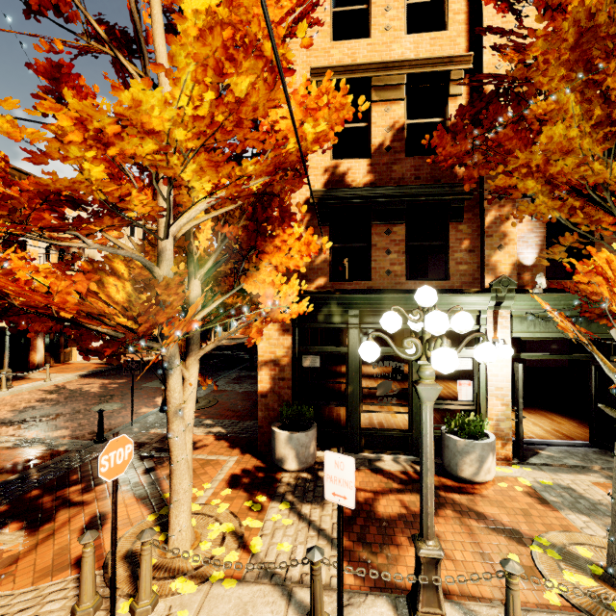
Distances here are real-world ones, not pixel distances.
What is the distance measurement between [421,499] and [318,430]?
4.29 meters

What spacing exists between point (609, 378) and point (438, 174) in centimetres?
659

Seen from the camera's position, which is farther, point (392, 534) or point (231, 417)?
point (231, 417)

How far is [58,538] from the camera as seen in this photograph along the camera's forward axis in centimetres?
477

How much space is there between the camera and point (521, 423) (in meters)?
6.96

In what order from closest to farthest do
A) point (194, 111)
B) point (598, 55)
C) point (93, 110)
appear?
point (93, 110) → point (194, 111) → point (598, 55)

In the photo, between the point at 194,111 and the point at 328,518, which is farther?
the point at 328,518

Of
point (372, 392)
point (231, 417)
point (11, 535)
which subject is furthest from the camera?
point (372, 392)

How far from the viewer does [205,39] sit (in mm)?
1845

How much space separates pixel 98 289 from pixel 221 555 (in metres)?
4.13

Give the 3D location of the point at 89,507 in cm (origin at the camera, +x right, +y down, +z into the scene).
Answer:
(-384, 352, 543)

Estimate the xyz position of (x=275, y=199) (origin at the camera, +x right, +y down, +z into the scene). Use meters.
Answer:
(-0.55, -1.85, 5.27)

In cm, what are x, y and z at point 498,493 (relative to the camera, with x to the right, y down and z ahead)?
(365, 355, 591)

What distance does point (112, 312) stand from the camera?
4.33 meters

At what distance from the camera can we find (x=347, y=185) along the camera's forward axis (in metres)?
7.57

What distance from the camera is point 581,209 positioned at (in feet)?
12.5

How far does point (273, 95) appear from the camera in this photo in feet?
7.89

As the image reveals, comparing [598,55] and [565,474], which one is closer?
[598,55]

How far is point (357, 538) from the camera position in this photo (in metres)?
4.70

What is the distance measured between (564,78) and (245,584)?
6789 millimetres

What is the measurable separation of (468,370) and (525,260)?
118 inches

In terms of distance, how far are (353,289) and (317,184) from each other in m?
2.78

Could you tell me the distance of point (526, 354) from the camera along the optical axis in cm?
789
